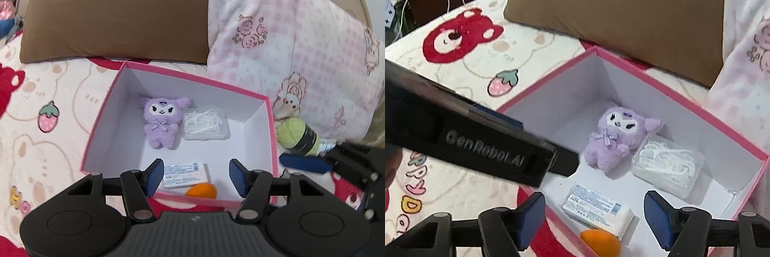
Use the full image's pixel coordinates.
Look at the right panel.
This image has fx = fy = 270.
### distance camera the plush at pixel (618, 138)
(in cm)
about 38.1 centimeters

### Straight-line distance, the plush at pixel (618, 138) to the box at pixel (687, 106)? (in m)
about 0.109 meters

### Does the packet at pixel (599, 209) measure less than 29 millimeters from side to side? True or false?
false

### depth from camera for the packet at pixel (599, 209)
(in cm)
about 33.3 centimeters

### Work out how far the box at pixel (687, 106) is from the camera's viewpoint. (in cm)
about 32.1 centimeters

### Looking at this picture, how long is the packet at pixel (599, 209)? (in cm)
about 8.7 centimeters

